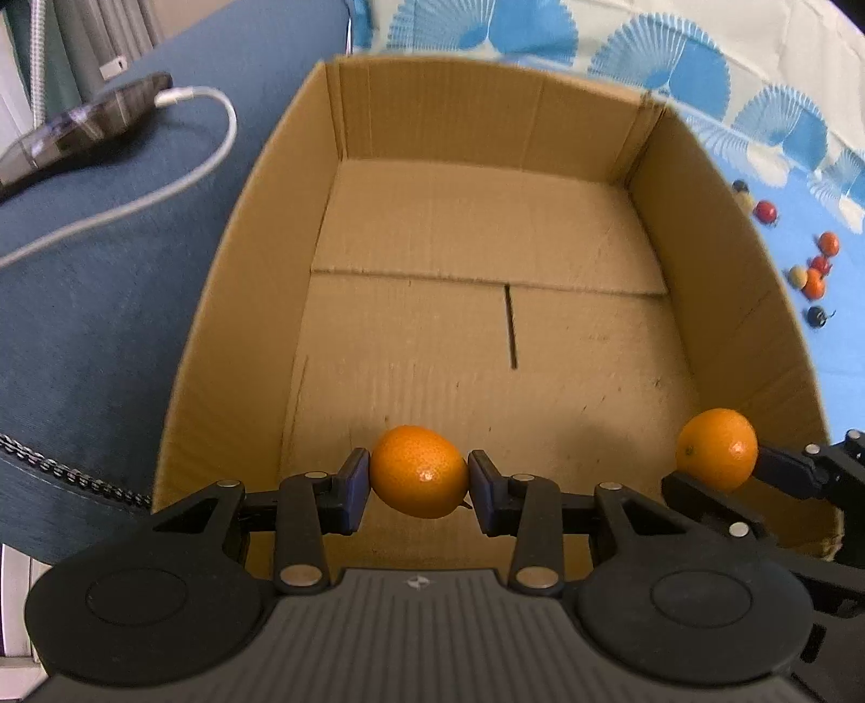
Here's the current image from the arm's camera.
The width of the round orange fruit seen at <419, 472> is 3.5 cm.
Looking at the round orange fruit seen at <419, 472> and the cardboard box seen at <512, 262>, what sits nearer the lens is the round orange fruit.
